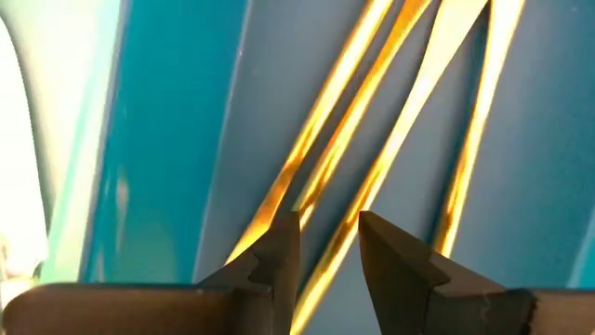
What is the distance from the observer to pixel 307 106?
0.393 ft

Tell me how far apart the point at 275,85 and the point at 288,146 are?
0.081 ft

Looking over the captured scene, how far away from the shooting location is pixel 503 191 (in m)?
0.13

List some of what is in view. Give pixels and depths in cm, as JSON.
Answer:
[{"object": "orange-tan utensils", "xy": [344, 140], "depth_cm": 12.2}]

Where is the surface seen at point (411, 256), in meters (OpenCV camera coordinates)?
(0.026, 0.020, 0.071)

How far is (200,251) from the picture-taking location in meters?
0.12

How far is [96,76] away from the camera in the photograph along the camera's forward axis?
11.3 cm

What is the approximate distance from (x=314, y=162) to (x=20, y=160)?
0.11 metres

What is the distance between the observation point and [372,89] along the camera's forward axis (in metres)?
0.12

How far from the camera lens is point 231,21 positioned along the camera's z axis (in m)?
0.11

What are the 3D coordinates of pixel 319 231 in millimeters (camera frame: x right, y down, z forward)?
(8, 25, 127)

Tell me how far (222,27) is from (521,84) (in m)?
0.12

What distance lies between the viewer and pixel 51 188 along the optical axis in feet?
0.39

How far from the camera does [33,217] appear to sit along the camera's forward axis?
11.6 centimetres
